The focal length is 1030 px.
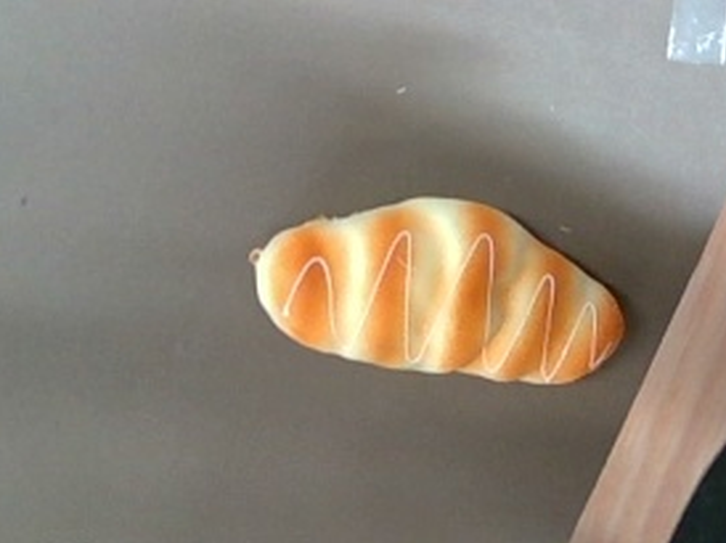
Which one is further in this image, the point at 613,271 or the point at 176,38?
the point at 613,271

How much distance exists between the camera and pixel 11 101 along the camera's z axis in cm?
35.7

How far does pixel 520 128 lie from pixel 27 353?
19.3 centimetres

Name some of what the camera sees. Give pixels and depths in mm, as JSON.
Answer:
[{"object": "small orange-striped bread roll", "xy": [435, 290], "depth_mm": 349}]

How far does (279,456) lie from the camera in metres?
0.393

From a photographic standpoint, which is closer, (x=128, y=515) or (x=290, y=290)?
(x=290, y=290)

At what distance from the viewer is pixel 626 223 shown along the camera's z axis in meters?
0.387

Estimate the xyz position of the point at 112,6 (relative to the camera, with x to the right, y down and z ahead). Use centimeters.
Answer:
(-8.5, -9.1, 35.4)

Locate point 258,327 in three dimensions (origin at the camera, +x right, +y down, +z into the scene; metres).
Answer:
(-0.037, 0.019, 0.382)

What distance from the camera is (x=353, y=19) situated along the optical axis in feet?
1.189

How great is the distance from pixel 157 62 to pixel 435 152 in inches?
4.05

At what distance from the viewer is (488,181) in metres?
0.379

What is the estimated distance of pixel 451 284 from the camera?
1.144 feet

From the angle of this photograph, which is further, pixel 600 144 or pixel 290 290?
pixel 600 144

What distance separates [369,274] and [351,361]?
0.050 meters

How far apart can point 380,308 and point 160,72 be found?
112 mm

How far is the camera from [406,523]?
40.2cm

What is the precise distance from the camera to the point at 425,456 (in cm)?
39.7
